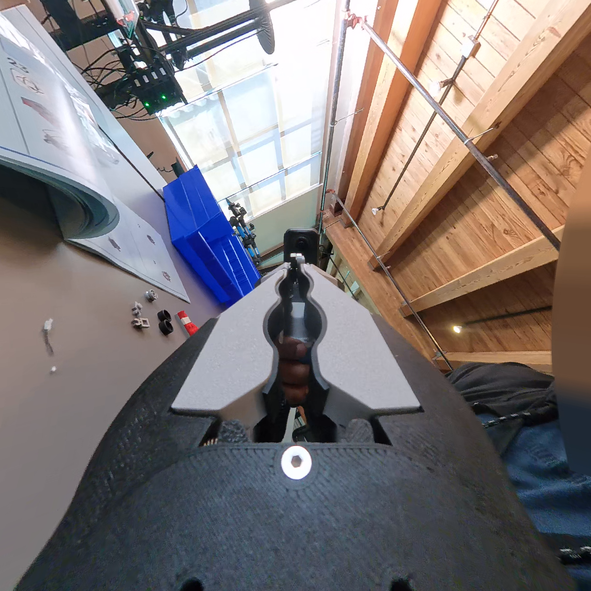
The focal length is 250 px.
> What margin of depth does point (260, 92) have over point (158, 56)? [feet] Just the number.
5.5
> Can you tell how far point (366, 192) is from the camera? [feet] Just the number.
15.7
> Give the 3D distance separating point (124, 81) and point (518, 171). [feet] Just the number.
10.2
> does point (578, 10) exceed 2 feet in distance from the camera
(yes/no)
Yes
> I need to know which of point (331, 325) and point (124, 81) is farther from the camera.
point (124, 81)
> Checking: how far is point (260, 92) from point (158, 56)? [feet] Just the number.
6.8
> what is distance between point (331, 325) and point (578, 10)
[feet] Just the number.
8.5
